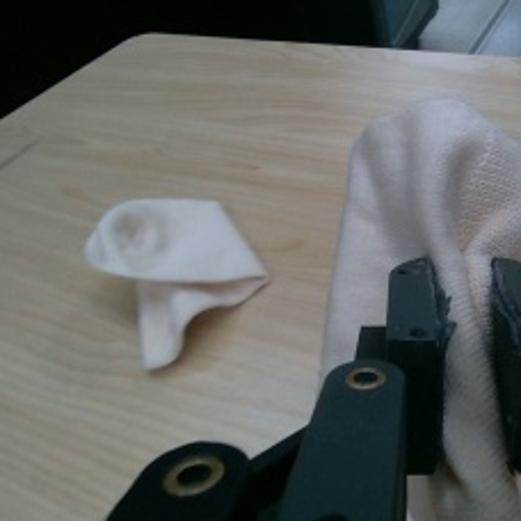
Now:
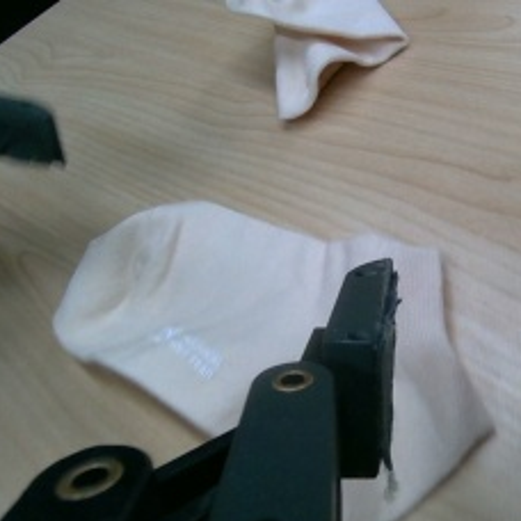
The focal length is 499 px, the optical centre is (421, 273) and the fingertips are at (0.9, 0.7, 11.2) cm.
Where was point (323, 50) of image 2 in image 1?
[187, 302]
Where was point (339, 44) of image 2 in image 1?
[202, 290]
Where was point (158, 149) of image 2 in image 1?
[7, 400]
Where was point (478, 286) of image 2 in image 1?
out of view
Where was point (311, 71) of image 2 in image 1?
[177, 323]
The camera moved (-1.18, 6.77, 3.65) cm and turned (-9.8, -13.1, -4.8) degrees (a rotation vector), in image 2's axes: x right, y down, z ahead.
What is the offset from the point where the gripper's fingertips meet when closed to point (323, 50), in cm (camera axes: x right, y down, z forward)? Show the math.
In image 1: (187, 302)
Lens distortion: small
With the camera's turn undone = (187, 302) rotated by (9.8, 13.1, 4.8) degrees = (316, 203)
Shift in y = 203 - 50 = 153 px
Pixels from centre = 203 - 273 = -70 px
Depth = (focal length * move down - pixels from centre * move ahead) / shift = (499 * 6.77 - (-70) * 3.65) / 153 = (3378.23 - (-255.5)) / 153 = 3633.73 / 153 = 23.7 cm
Right of the camera = (x - centre x) * depth / focal length = (323 - 421) * 23.7 / 499 = -4.7 cm
Down from the camera = (y - centre y) * depth / focal length = (50 - 273) * 23.7 / 499 = -10.6 cm
From the fingertips = (right, down, depth) - fingertips = (-4.7, -10.6, 23.7) - (0.9, 0.7, 11.2) = (-5.6, -11.3, 12.5) cm
Would closing now pinch that exact spot? no
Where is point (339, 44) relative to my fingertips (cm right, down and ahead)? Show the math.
In image 1: (202, 290)
Lens distortion: small
With the camera's turn undone = (202, 290) rotated by (9.8, 13.1, 4.8) degrees = (329, 193)
Shift in y = 193 - 44 = 149 px
Pixels from centre = 193 - 273 = -80 px
Depth = (focal length * move down - pixels from centre * move ahead) / shift = (499 * 6.77 - (-80) * 3.65) / 149 = (3378.23 - (-292)) / 149 = 3670.23 / 149 = 24.6 cm
Right of the camera = (x - centre x) * depth / focal length = (339 - 421) * 24.6 / 499 = -4.0 cm
Down from the camera = (y - centre y) * depth / focal length = (44 - 273) * 24.6 / 499 = -11.3 cm
From the fingertips = (right, down, depth) - fingertips = (-4.0, -11.3, 24.6) - (0.9, 0.7, 11.2) = (-4.9, -12.0, 13.4) cm
Would closing now pinch that exact spot? no
